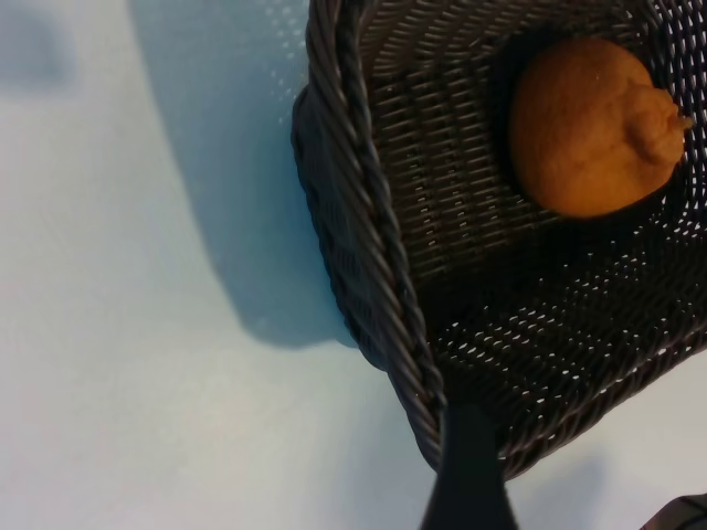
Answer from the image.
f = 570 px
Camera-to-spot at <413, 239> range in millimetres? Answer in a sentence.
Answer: Seen from the camera, the spot at <413, 239> lies at a depth of 329 millimetres.
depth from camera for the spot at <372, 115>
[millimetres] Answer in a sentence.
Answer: Judging by eye, the spot at <372, 115> is 306 millimetres from the camera.
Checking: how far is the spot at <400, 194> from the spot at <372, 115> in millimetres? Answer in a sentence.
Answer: The 3D distance between the spot at <400, 194> and the spot at <372, 115> comes to 46 millimetres.
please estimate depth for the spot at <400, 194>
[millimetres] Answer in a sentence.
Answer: In camera coordinates, the spot at <400, 194> has a depth of 321 millimetres.
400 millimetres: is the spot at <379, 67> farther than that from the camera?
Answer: No
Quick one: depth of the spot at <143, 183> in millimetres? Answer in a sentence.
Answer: The spot at <143, 183> appears at a camera distance of 264 millimetres.
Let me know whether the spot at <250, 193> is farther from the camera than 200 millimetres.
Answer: Yes
